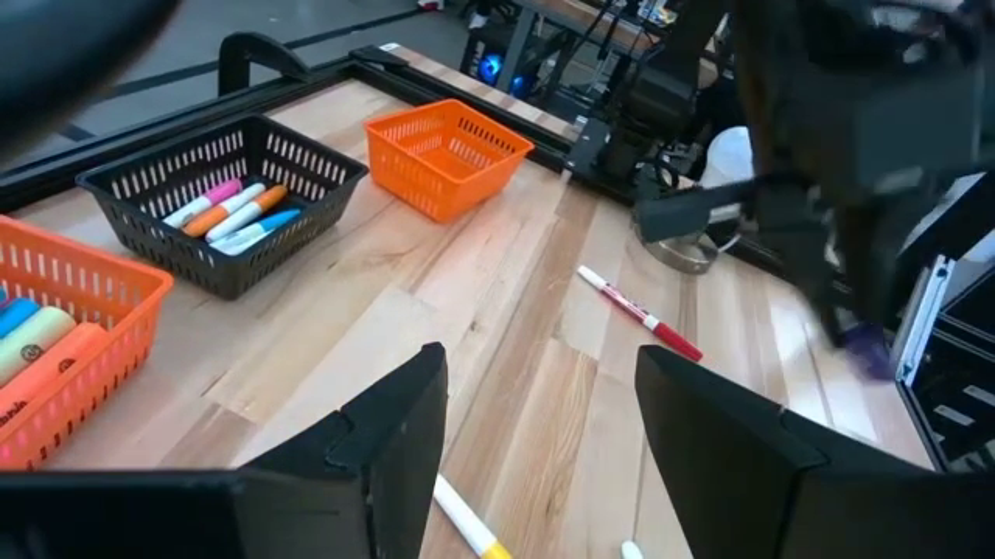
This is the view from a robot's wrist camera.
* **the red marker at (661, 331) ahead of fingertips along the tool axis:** 31.2 cm
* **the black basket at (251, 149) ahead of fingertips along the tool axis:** 33.0 cm
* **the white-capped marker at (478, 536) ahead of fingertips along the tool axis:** 10.3 cm
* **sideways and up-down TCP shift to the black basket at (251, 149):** Left: 21.8 cm, then up: 1.9 cm
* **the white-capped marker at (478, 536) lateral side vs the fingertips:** Left
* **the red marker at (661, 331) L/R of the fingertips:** Right
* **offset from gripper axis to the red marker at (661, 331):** Right: 13.2 cm, then down: 13.8 cm
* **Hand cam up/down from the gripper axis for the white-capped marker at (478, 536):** Down
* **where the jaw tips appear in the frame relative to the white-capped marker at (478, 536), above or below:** Above
